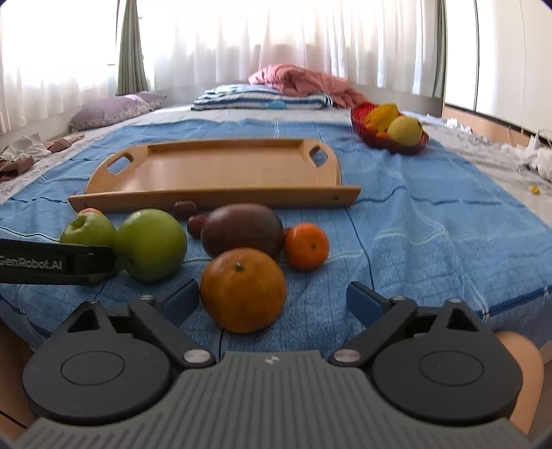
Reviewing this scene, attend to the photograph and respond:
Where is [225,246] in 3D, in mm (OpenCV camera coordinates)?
(-35, 20, 187)

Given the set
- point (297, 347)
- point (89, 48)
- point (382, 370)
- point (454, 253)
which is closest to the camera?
point (382, 370)

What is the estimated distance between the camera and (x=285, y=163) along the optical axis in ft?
1.341

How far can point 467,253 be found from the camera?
203mm

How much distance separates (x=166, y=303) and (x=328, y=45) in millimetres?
1869

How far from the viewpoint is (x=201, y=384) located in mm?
46

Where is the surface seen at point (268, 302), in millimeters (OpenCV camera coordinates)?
(-3, 45, 138)

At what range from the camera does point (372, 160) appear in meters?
0.430

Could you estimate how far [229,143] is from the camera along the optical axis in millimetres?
491

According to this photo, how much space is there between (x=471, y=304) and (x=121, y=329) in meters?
0.222

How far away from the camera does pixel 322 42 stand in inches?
56.82

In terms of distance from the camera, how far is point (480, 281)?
0.548 feet

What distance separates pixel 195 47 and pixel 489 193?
1.880 m

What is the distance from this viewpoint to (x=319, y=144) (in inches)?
16.42

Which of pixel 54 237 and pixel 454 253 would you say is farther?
pixel 54 237

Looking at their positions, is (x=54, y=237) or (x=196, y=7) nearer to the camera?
(x=54, y=237)

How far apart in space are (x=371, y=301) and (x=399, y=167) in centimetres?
36.9

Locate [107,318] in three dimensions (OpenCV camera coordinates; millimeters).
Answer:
(-54, 32, 67)

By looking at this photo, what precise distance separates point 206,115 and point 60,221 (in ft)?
2.962

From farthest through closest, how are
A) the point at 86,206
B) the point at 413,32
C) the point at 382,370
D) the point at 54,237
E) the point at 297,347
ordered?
the point at 413,32
the point at 86,206
the point at 54,237
the point at 297,347
the point at 382,370

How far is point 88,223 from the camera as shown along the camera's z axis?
17.0cm

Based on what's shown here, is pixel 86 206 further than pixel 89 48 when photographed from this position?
No

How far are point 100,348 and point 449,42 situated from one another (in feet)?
6.733
